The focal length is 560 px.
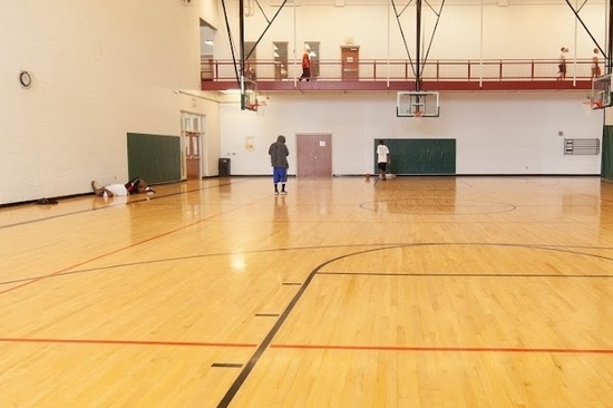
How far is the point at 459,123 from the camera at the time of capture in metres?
23.7

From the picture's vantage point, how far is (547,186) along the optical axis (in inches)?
716

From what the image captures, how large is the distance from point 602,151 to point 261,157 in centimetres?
1426

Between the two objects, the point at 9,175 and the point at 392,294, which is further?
the point at 9,175

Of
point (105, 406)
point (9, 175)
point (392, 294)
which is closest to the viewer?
point (105, 406)

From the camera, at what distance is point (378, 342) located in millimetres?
3615

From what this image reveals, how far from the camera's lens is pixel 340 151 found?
2440cm

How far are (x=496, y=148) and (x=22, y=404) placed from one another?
75.2 feet

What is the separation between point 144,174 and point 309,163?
8.42m

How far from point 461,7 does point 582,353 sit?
2203 cm

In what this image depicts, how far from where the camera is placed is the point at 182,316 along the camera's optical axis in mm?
4395

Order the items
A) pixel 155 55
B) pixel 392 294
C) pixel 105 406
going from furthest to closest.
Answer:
pixel 155 55 > pixel 392 294 > pixel 105 406

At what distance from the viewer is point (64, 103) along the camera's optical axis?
14.0m

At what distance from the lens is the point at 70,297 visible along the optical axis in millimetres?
5089

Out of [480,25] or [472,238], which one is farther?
[480,25]

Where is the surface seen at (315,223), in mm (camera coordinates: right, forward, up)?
(220, 9695, -325)

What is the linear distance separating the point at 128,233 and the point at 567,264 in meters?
6.19

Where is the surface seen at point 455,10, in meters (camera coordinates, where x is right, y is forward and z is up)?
(6.30, 22.81, 8.07)

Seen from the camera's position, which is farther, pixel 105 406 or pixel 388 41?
pixel 388 41

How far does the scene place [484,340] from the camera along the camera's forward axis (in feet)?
11.7

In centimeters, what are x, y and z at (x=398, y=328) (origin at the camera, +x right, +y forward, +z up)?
(66, 390, -86)

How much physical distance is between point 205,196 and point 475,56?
45.1 ft

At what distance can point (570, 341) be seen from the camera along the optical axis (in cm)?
349
